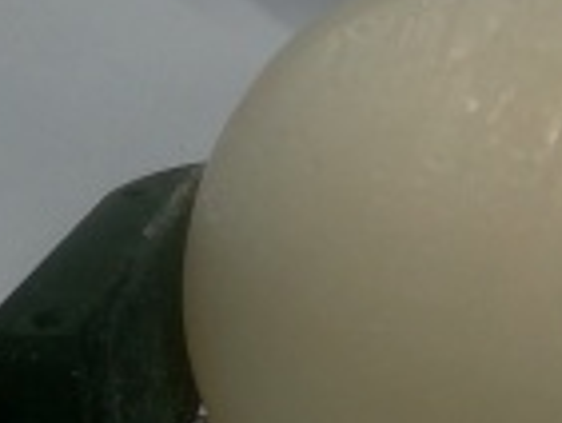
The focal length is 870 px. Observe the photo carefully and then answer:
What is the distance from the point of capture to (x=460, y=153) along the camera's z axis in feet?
0.24

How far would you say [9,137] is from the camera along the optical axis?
0.628 feet

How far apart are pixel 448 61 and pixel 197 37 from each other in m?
0.12

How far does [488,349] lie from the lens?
0.241ft

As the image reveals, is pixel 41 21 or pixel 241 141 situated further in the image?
pixel 41 21

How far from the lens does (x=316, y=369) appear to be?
80 millimetres

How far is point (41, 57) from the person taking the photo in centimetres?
19.2

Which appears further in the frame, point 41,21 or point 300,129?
point 41,21

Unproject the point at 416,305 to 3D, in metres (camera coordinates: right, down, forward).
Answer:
(0.012, 0.008, 0.075)

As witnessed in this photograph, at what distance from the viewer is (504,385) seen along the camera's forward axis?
0.07 metres

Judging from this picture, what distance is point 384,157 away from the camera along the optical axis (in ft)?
0.25

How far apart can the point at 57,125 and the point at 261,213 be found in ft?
0.38

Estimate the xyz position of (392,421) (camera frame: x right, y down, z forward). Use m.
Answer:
(0.010, 0.019, 0.077)

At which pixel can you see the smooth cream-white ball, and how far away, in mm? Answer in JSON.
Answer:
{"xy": [524, 289], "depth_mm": 72}

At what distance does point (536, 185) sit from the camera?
0.07 metres

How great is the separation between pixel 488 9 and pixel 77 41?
0.13 m
